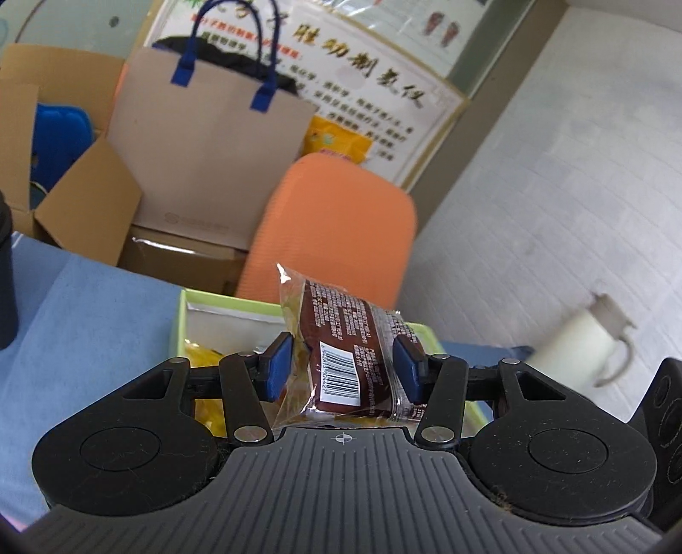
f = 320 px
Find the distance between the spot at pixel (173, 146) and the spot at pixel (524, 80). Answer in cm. Looks like 110.4 cm.
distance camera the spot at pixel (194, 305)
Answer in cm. 23.8 cm, roughly.
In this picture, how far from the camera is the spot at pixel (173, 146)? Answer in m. It's roughly 0.544 m from the lens.
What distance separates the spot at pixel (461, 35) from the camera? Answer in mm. It's 739 mm away.
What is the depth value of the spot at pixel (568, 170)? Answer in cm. Approximately 68.5 cm.
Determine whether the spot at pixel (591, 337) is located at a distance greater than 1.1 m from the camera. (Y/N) N
